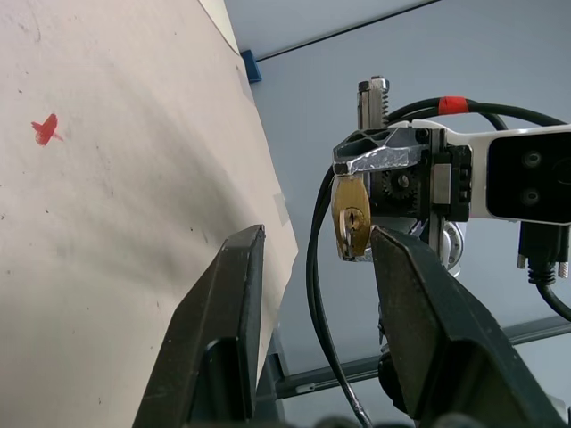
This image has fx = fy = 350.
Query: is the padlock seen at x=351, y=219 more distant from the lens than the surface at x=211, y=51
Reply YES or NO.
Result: NO
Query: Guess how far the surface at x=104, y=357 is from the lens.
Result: 12.0 cm, roughly.
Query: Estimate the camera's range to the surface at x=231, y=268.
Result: 7.7 cm from the camera.
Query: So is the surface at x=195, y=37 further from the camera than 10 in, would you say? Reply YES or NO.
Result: YES
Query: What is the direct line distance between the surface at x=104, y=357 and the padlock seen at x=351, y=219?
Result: About 9.6 cm.
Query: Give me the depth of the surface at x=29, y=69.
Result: Looks like 12.4 cm.
